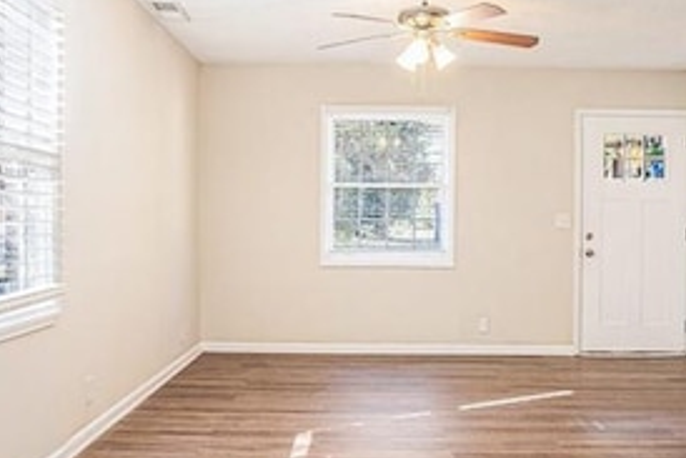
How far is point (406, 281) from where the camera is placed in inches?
243

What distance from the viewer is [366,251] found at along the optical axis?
6216 mm

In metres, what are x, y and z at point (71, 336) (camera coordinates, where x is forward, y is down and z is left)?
(3.45, 0.50, 1.25)

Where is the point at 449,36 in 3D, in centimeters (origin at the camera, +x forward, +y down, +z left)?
(412, -109, -61)

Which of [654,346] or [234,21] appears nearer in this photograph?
[234,21]

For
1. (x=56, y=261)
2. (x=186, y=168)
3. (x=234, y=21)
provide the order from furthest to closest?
(x=186, y=168) → (x=234, y=21) → (x=56, y=261)

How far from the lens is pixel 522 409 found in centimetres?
436

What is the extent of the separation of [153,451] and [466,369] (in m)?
2.73

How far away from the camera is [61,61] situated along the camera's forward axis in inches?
130

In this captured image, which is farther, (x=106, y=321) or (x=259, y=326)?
(x=259, y=326)

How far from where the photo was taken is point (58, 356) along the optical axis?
331 centimetres

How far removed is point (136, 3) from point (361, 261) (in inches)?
109

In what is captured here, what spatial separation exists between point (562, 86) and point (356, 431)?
3.64m

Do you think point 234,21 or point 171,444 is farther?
point 234,21

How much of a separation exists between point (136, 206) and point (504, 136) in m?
3.16

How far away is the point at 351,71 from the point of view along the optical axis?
6122 millimetres

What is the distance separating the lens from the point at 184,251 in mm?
5693

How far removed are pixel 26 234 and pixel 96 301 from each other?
85 centimetres

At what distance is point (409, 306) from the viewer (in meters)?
6.16

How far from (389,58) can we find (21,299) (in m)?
3.74

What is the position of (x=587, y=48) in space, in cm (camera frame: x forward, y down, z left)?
(537, -134, -182)

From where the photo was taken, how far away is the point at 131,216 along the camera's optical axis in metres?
4.34

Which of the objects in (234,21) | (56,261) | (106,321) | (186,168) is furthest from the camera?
(186,168)
